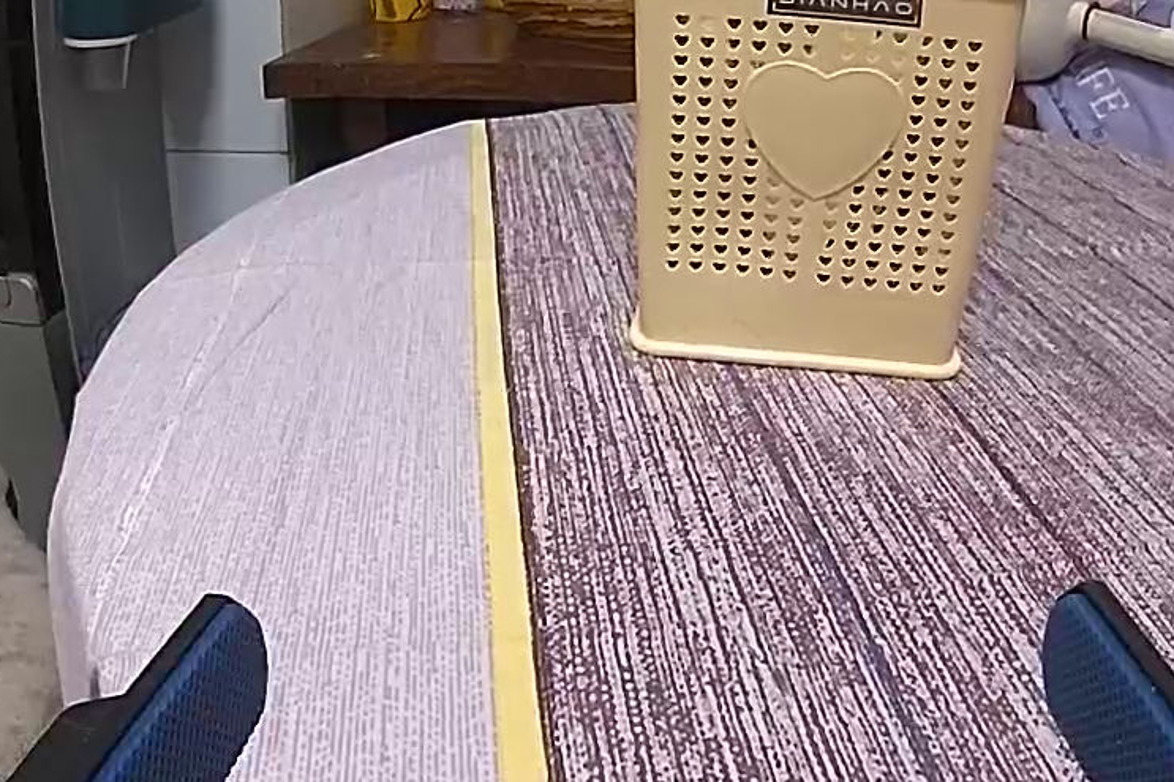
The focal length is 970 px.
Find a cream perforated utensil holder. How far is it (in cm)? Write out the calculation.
Position in the image: (820, 106)
Opposite edges: (637, 147), (991, 176)
Span in the image = sqrt((991 - 637)^2 + (176 - 147)^2) = 355 px
Real span ≈ 13.1 cm
Distance = focal length * real span / span in the image = 970 * 13.1 / 355 = 35.8 cm
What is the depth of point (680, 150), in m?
0.348
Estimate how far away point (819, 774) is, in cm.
20.0
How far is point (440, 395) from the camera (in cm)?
34.5
